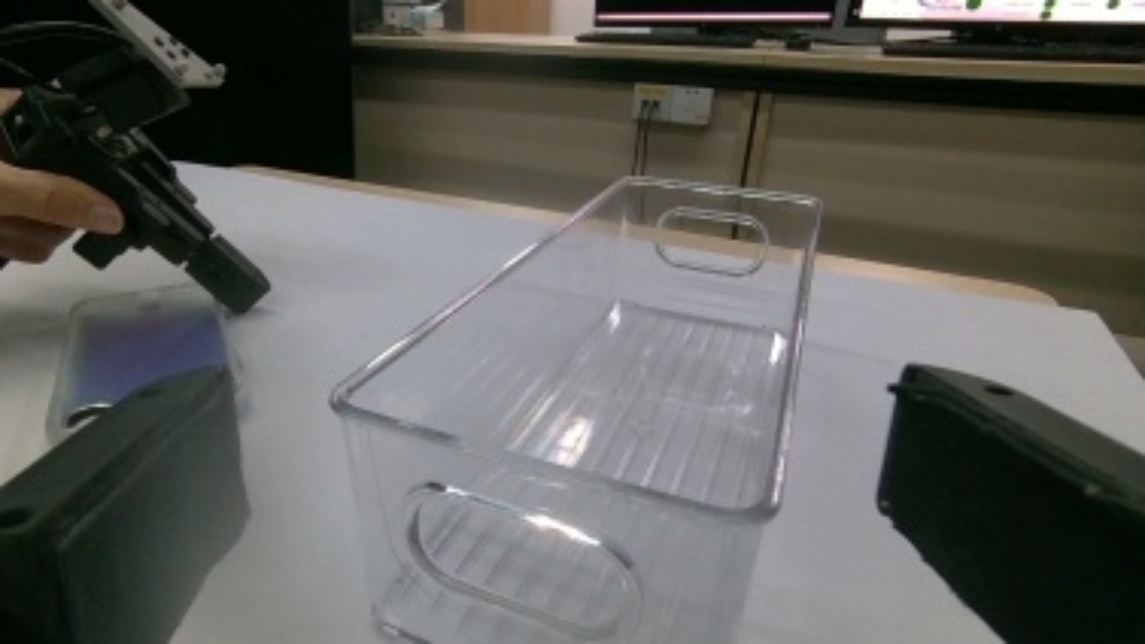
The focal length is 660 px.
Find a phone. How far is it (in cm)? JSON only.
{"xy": [144, 350], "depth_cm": 32.3}
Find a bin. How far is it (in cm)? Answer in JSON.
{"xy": [587, 435], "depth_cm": 27.1}
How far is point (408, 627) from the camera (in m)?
0.18
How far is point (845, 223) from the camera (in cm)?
142.0
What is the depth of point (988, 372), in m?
0.32
